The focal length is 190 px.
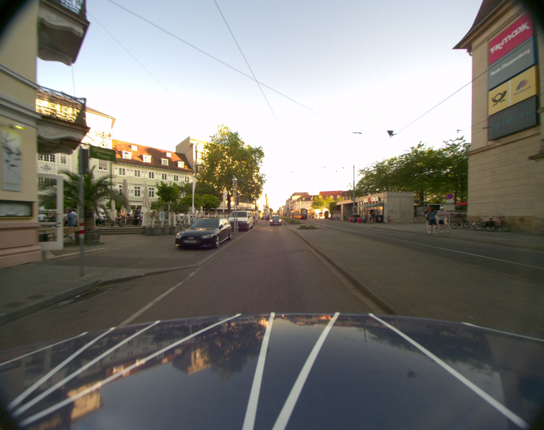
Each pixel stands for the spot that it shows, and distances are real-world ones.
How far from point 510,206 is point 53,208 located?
2640cm

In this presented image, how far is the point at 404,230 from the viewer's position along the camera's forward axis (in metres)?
16.3

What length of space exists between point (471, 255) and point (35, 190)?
14.8 metres

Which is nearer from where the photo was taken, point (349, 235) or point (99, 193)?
point (99, 193)

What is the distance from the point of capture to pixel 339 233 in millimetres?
14317

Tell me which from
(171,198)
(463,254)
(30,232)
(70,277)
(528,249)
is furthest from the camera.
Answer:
(171,198)

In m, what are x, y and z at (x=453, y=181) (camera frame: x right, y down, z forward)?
(29.79, -5.89, 31.55)

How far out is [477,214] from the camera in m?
16.6

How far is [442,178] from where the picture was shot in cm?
3311

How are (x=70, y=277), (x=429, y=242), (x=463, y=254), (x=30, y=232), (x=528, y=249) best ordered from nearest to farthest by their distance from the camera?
1. (x=70, y=277)
2. (x=30, y=232)
3. (x=463, y=254)
4. (x=528, y=249)
5. (x=429, y=242)

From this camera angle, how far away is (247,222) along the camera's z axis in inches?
688

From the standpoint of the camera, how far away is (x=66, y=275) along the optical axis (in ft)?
17.2

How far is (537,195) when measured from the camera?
1171cm

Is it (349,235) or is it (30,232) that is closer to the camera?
(30,232)

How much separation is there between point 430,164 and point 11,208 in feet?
144

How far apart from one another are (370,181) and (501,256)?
3925 cm

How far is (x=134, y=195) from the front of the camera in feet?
122

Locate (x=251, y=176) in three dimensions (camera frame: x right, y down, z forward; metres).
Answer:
(-3.94, -7.52, 35.05)

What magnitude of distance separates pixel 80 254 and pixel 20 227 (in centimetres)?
234

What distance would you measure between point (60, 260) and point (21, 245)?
125 cm

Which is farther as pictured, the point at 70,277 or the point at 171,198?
the point at 171,198

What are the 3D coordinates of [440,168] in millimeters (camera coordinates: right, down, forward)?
(25647, -7425, 29271)

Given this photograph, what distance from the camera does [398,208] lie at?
1101 inches
